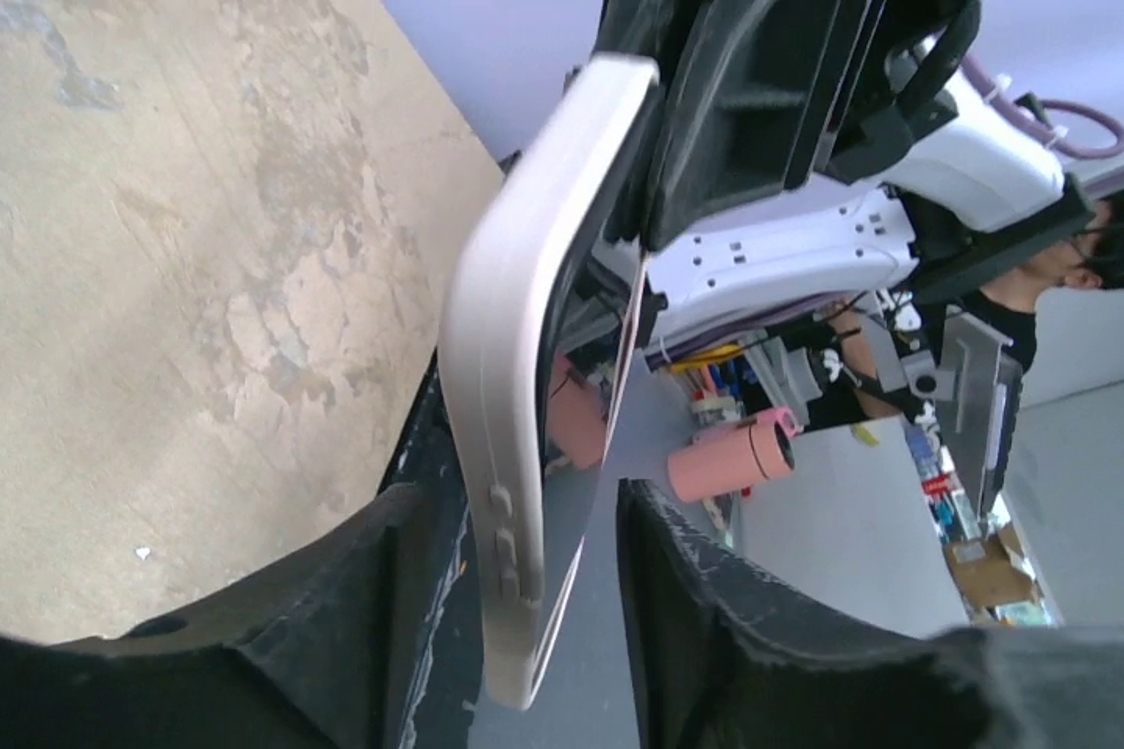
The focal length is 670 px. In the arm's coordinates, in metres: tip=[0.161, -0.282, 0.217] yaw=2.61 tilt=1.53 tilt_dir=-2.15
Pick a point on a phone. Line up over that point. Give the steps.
Phone: pixel (539, 319)
Going straight down, the gripper lands at: (64, 657)
Offset right in the image ≈ -0.043 m (as if seen from straight overhead; perspective puts the point's pixel right of the landing spot)
Offset up in the image ≈ 0.000 m
Image right, in the arm's axes = (cos(yaw), sin(yaw)) = (cos(2.61), sin(2.61)) = (-0.862, 0.507)
Image up, in the arm's axes = (-sin(yaw), cos(yaw)) = (-0.507, -0.862)
Move = offset right · image right + offset up · image up = -0.043 · (-0.862, 0.507) + 0.000 · (-0.507, -0.862) = (0.037, -0.022) m
Goal = tip + move = (0.161, -0.282) + (0.037, -0.022) = (0.198, -0.304) m
Length of the move = √(0.037² + (-0.022)²) = 0.043 m
Lined up already (within 0.02 m)? 0.043 ≥ 0.02, so no
